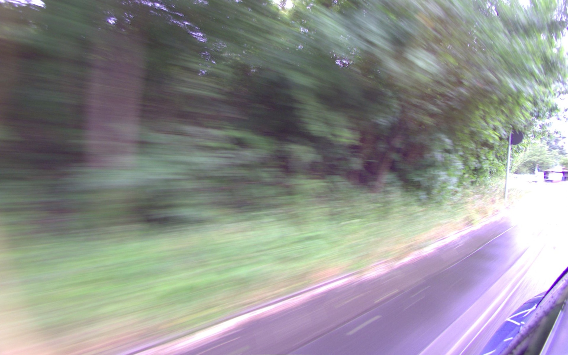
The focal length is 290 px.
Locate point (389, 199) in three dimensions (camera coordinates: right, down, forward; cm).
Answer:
(263, 59, 705)

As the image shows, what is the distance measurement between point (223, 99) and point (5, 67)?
2373 millimetres

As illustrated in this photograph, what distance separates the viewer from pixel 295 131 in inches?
281

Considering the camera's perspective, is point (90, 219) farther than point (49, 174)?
No

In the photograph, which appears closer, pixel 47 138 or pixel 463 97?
pixel 47 138

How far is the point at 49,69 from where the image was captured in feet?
9.55

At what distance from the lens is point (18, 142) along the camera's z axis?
4746 millimetres

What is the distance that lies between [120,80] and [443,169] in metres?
8.95

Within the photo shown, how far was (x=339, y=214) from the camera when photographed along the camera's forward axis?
558cm

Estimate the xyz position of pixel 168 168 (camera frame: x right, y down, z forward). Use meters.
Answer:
(-1.35, -0.07, 3.55)

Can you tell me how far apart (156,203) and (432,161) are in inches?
309

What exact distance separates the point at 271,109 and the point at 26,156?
15.8 ft

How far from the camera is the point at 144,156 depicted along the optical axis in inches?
143

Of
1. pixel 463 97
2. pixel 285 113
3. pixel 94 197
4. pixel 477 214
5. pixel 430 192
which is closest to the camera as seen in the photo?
pixel 94 197

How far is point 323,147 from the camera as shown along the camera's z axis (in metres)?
7.55

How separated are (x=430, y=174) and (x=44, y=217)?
8652mm

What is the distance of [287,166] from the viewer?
8.43 metres

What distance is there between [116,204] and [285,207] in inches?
112

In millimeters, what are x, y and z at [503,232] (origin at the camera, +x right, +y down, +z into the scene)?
(5254, 1327, 6924)

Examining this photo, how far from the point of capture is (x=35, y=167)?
4510mm

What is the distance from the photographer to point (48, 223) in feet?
12.5

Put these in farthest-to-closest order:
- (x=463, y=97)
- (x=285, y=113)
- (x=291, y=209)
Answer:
(x=463, y=97), (x=285, y=113), (x=291, y=209)

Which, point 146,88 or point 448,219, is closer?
point 146,88
